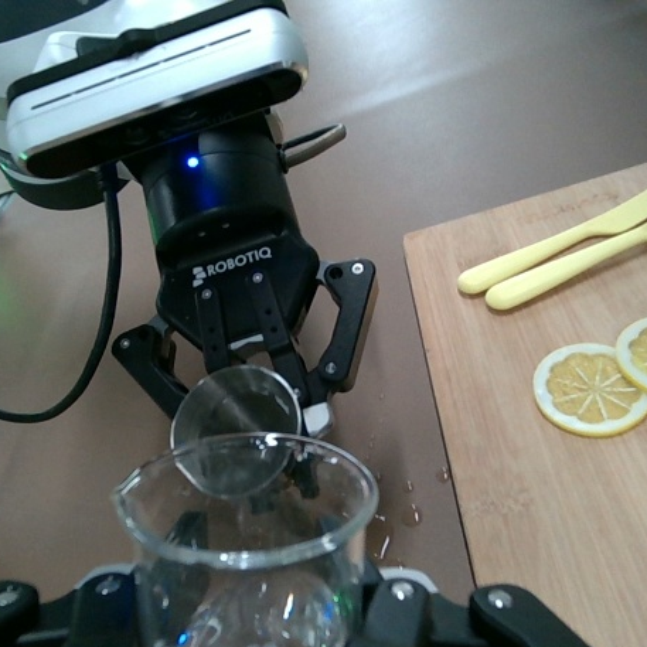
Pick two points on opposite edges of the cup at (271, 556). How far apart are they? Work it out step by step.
Physical size ≈ 4.5 cm
Opposite edges: (136, 556), (364, 556)
Size in pixels = 364 - 136 = 228 px
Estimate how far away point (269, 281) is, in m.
0.235
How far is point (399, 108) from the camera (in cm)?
61.5
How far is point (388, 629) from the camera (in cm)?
10.0
